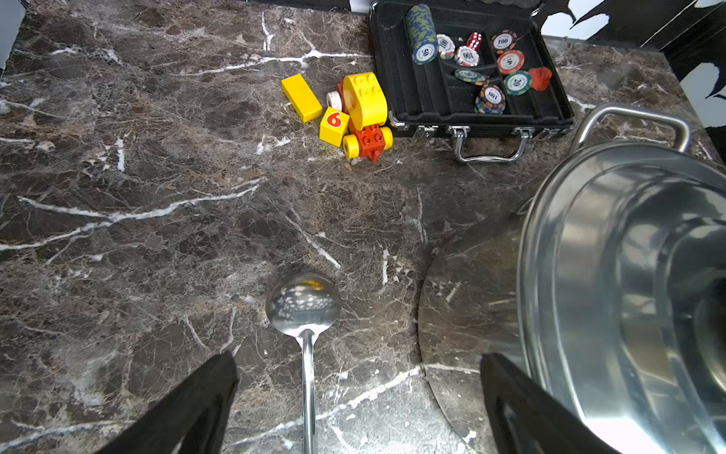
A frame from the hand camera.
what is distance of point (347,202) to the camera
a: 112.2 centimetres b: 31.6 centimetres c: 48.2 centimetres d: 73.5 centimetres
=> b
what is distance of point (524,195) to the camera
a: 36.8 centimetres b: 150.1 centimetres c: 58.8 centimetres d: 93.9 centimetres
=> a
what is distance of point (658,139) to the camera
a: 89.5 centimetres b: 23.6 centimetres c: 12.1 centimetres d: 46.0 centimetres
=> d
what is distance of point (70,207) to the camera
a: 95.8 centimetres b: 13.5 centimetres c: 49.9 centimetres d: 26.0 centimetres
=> d
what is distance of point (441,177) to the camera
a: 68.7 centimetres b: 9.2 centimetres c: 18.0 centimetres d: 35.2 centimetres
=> d
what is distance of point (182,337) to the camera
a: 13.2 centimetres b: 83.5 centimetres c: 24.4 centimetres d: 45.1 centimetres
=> c
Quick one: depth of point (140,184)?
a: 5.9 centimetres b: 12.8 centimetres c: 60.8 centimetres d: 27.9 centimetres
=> d
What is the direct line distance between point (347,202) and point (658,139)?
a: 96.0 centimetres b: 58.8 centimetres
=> b
